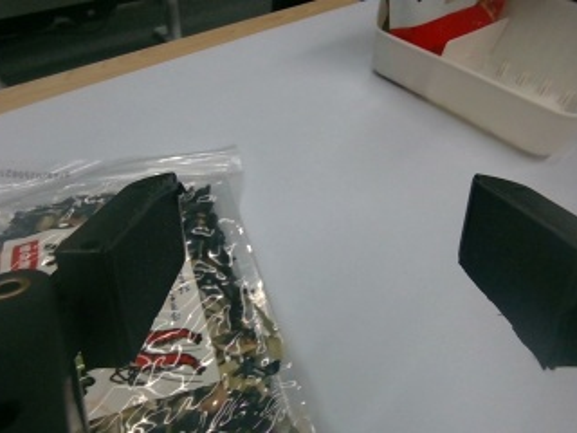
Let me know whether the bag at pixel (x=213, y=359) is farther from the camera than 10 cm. yep
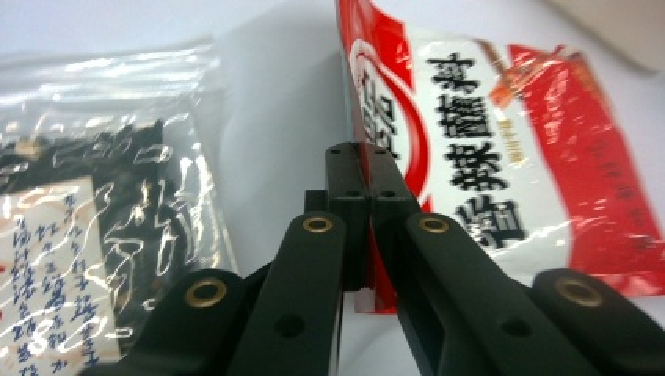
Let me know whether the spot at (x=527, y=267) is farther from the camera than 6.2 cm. yep
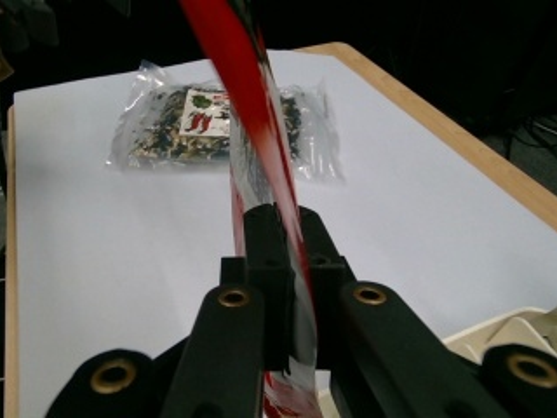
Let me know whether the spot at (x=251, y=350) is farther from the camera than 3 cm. yep
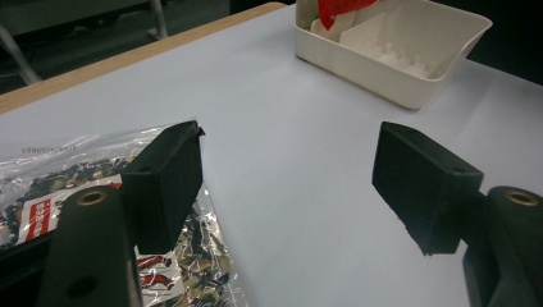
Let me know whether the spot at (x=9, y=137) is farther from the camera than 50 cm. nope
